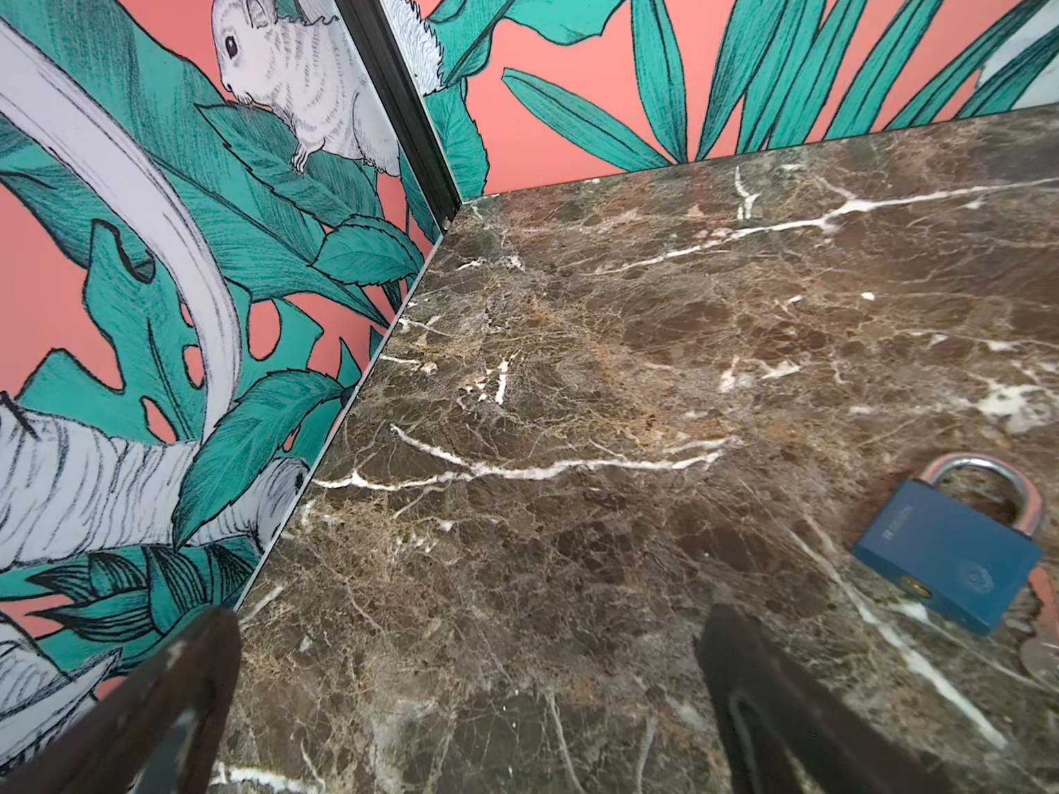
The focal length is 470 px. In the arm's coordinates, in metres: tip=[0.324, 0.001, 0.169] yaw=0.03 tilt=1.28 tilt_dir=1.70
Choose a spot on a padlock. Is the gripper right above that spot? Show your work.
Padlock: at (958, 559)
Spot straight below the gripper: (588, 760)
Error right in the picture ≈ 0.158 m
Error up in the picture ≈ 0.047 m
Picture right, in the arm's axes = (cos(yaw), sin(yaw)) = (cos(0.03), sin(0.03)) = (1.000, 0.030)
Picture up, in the arm's axes = (-sin(yaw), cos(yaw)) = (-0.030, 1.000)
Move = error right * picture right + error up * picture up = 0.158 * (1.000, 0.030) + 0.047 * (-0.030, 1.000) = (0.157, 0.052) m
New position = tip + move = (0.324, 0.001) + (0.157, 0.052) = (0.481, 0.053) m
Distance to move = sqrt(0.157^2 + 0.052^2) = 0.165 m
Lined up (within 0.02 m)? 0.165 >= 0.02, so no
